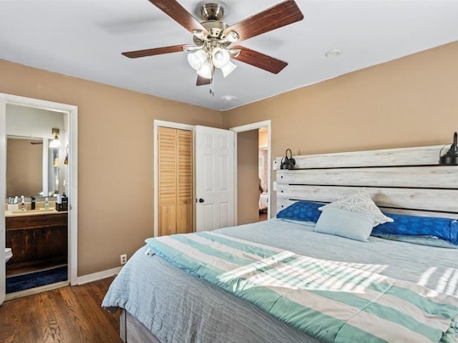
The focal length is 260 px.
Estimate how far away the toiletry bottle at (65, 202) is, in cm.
387.9
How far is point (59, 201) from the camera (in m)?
3.896
